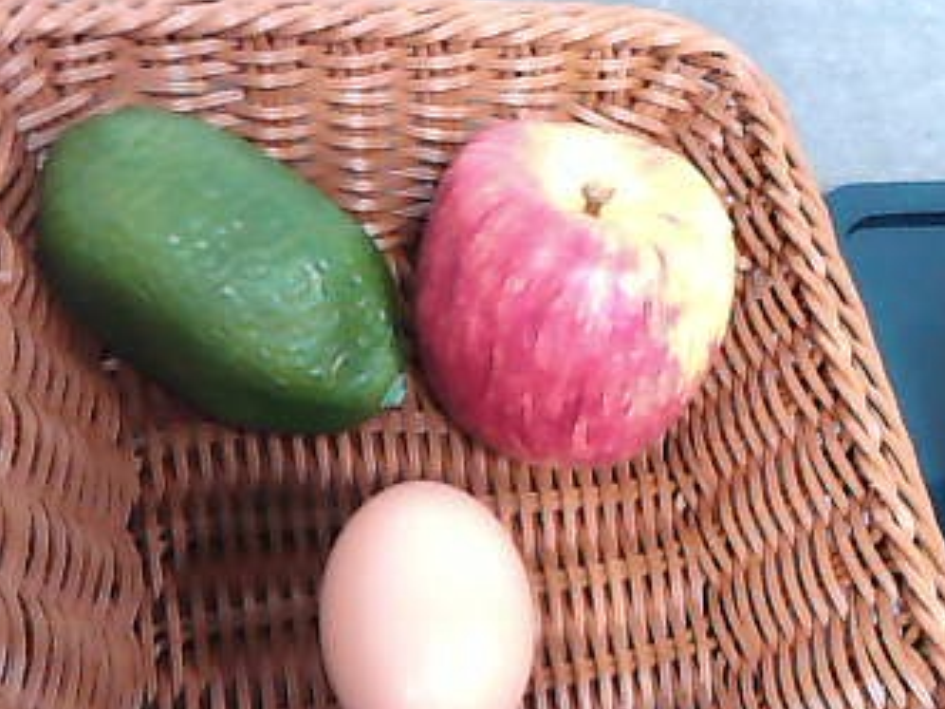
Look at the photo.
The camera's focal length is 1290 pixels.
If the green fruit @ (200, 257) is struck on the side facing away from the red apple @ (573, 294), which way does it get knocked from the camera's view, right or left?
[A] right
[B] left
A
If the red apple and the green fruit @ (200, 257) were accidentally swapped, on which side of the red apple would the green fruit @ (200, 257) then be, right or left?
[A] left
[B] right
B
